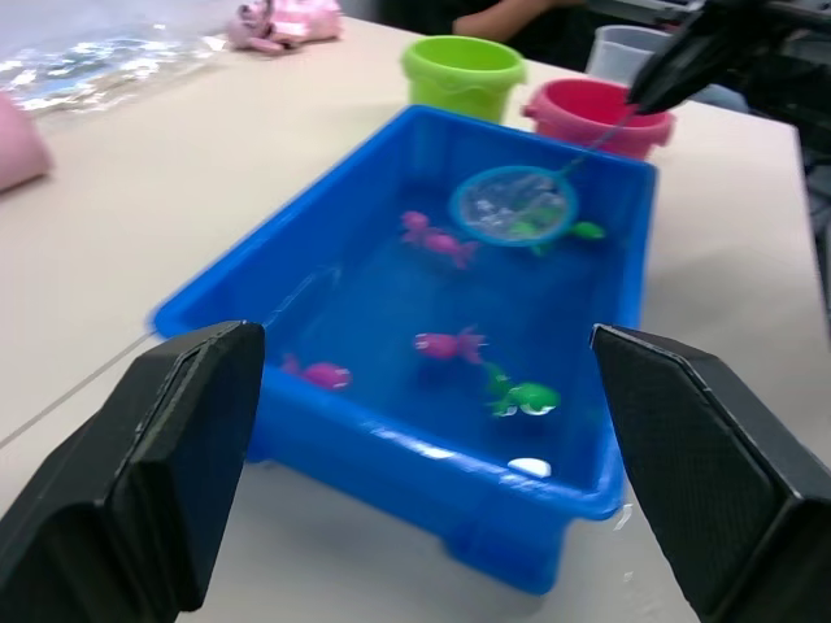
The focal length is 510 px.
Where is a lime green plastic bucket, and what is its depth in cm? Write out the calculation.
Position in the image: (460, 74)
Edge pixels: (401, 61), (513, 86)
Size in pixels = √((513 - 401)² + (86 - 61)²) = 115 px
Real size ≈ 11.1 cm
Depth = focal length × real size / size in pixels = 510 × 11.1 / 115 = 49.2 cm
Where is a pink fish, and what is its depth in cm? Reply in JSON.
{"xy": [339, 375], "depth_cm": 25.5}
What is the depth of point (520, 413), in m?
0.26
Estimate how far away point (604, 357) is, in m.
0.10
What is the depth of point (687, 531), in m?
0.07
